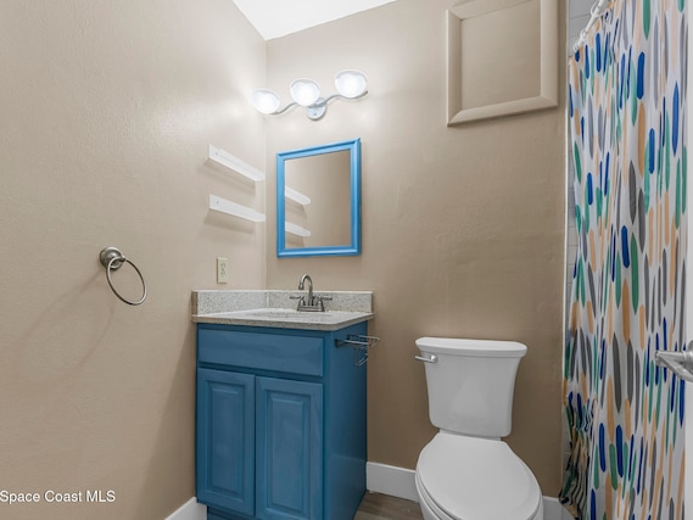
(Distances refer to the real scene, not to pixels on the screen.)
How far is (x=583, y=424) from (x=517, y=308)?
1.55ft

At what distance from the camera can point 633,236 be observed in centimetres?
95

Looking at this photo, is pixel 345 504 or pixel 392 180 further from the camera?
pixel 392 180

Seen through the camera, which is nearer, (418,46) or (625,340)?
(625,340)

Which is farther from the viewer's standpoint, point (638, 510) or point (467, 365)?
point (467, 365)

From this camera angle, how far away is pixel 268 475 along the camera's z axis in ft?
4.43

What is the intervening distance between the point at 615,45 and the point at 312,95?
124 cm

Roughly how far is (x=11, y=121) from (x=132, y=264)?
0.50 metres

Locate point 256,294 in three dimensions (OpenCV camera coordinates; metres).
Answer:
(-0.49, 0.18, 1.89)

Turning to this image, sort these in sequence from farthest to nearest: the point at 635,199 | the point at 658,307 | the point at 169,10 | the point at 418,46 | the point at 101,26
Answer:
the point at 418,46
the point at 169,10
the point at 101,26
the point at 635,199
the point at 658,307

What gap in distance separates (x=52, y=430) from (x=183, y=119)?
3.88 feet

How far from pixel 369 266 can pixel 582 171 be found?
974 millimetres

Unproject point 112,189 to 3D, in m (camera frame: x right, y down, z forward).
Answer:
(-0.79, -0.24, 1.16)

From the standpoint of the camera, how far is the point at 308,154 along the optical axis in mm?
1906

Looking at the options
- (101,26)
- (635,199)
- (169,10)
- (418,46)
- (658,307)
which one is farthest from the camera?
(418,46)

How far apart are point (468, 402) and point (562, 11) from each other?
169 cm

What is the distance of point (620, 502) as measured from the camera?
96cm

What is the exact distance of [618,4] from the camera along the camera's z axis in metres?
1.08

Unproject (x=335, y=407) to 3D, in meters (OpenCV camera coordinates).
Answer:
(-0.04, 0.57, 1.35)

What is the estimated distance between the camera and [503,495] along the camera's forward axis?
1.05 meters

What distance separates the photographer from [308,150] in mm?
1899

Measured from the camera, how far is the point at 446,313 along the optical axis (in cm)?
163

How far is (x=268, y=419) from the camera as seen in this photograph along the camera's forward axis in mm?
1359
